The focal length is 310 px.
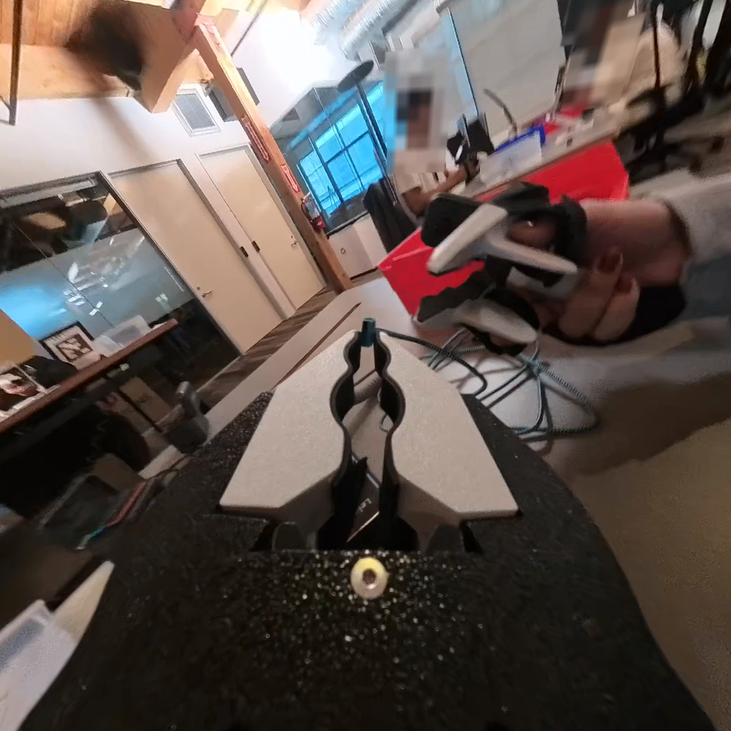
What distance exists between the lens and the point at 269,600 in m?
0.047

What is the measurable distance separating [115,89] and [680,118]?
5239 millimetres

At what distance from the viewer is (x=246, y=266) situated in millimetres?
4462

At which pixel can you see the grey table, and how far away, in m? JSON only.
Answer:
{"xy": [593, 494], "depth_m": 0.175}

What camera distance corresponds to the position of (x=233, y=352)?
4.194m

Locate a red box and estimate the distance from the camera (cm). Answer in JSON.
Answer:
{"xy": [577, 180], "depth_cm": 44.9}

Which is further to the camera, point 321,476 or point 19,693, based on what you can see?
point 19,693

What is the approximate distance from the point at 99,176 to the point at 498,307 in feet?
15.221

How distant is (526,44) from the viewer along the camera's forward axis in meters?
4.711

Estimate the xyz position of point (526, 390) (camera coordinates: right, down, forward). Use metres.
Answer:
(0.139, 0.022, 0.264)

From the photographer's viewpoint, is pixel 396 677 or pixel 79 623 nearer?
pixel 396 677

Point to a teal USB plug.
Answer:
(368, 331)

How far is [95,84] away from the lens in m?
3.196

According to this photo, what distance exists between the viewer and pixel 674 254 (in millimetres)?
186

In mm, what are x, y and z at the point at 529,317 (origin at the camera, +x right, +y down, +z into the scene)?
(106, -31, 197)

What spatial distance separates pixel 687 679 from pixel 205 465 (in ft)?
0.603

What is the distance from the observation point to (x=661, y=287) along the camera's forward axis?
188 mm

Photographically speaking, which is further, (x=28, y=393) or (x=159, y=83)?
(x=159, y=83)

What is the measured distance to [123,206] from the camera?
11.049 ft

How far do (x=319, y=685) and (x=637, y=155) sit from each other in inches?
149.06
